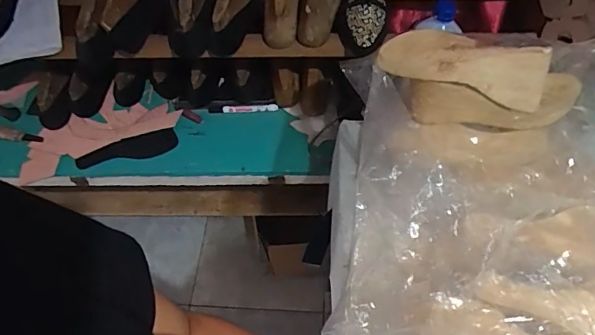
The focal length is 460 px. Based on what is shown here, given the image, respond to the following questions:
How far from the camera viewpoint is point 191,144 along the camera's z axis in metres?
0.95

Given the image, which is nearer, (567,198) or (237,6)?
(567,198)

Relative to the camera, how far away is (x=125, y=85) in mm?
1008

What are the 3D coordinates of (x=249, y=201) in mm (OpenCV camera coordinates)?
(-139, 100, 1340)

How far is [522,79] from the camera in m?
0.56

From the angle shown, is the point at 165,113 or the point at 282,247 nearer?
the point at 165,113

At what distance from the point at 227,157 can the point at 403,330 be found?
0.58 m

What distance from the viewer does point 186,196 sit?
133.5cm

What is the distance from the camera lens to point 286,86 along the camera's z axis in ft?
3.15

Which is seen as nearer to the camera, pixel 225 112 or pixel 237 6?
pixel 237 6

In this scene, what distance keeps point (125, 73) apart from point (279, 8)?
1.322 ft

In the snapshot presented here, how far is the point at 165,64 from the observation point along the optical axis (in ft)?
3.13

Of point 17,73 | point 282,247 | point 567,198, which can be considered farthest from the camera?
point 282,247

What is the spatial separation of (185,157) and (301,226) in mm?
480

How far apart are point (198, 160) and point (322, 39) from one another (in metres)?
0.34

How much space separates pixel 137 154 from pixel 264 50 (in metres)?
0.34

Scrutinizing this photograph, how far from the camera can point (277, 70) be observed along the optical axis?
3.129 ft

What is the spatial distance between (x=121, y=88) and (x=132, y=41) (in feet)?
0.92

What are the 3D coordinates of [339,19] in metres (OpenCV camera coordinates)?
(0.073, -0.259, 0.805)

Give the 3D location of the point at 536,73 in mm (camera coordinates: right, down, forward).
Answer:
(293, -115, 562)

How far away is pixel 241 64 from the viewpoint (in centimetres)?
95.9

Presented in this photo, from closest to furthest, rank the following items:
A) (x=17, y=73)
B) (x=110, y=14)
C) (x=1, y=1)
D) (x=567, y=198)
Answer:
(x=567, y=198) → (x=110, y=14) → (x=1, y=1) → (x=17, y=73)

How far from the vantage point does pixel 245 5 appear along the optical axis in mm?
834
